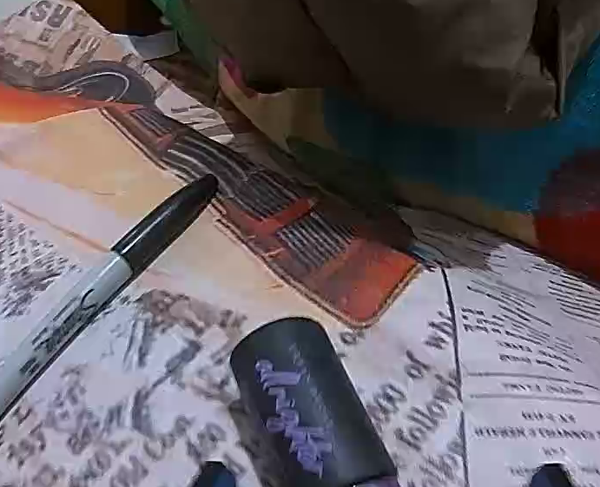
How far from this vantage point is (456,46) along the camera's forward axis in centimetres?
13.0

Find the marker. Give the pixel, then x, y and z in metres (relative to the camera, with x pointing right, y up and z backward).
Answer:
(89,308), at (-0.072, -0.019, -0.171)

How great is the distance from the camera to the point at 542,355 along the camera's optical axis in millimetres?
137

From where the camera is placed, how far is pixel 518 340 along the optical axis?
0.142 metres

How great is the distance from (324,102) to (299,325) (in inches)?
7.83

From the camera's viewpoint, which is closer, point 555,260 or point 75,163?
point 555,260

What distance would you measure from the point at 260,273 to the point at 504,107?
3.54 inches

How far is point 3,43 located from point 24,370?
440mm

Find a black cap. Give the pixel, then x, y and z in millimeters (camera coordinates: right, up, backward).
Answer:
(310, 411), at (2, -35, -107)

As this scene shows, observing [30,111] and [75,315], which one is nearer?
[75,315]

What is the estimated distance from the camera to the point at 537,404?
0.411ft

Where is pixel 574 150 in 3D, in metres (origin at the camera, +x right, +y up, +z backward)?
(0.107, 0.041, -0.192)

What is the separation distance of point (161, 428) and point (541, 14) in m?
0.167

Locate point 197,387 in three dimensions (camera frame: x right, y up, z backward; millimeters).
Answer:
(-29, -39, -145)

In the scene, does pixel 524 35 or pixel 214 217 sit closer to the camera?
pixel 524 35

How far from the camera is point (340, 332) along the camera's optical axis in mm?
150

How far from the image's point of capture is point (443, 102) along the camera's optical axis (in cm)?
15.0

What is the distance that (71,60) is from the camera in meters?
0.466

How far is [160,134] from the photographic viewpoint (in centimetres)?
24.9
